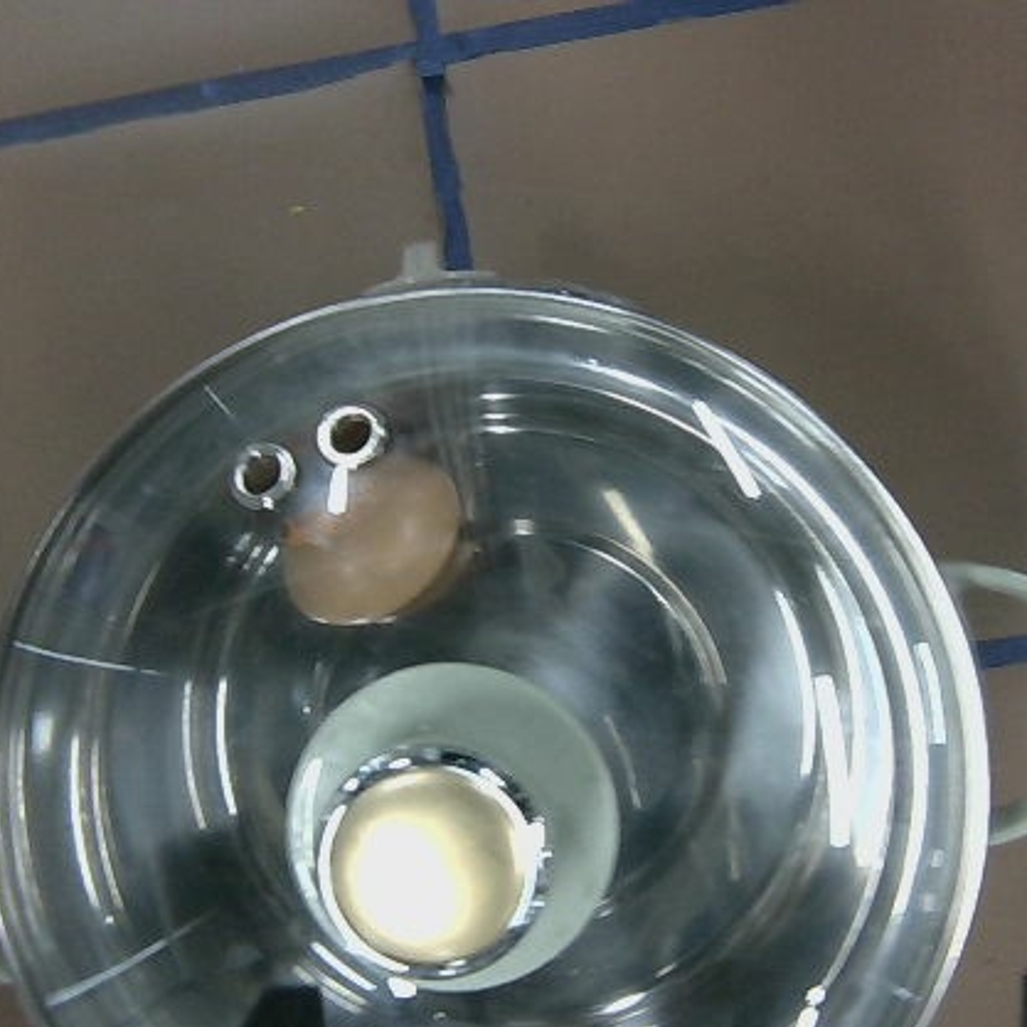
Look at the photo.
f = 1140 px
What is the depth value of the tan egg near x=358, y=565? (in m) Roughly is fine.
0.33m

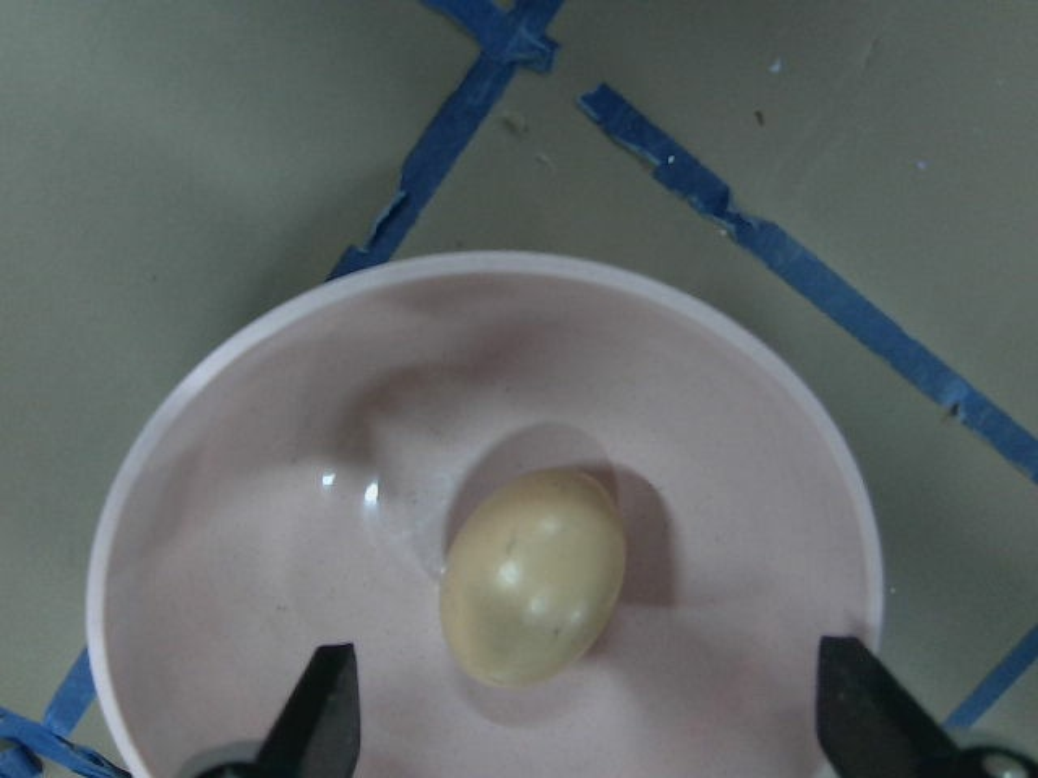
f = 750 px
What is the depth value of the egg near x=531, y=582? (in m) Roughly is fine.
0.17m

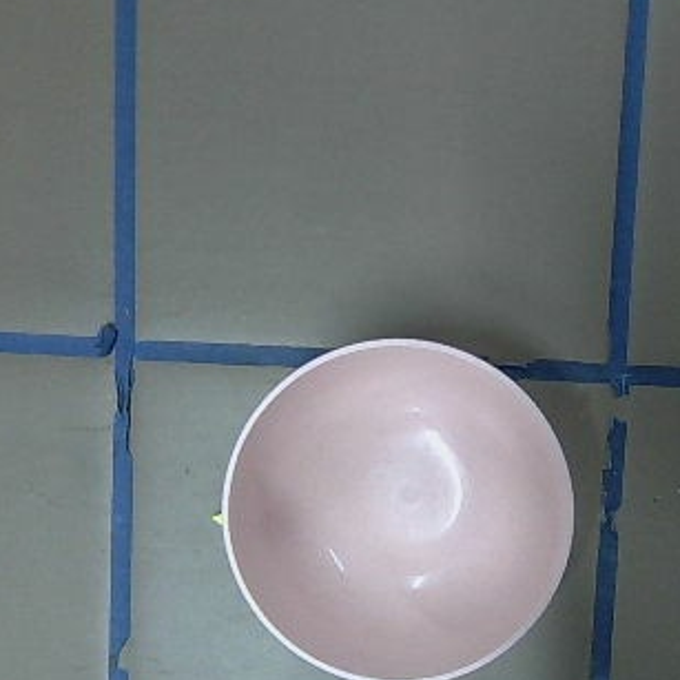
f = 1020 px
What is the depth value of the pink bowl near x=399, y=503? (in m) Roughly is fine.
0.49m

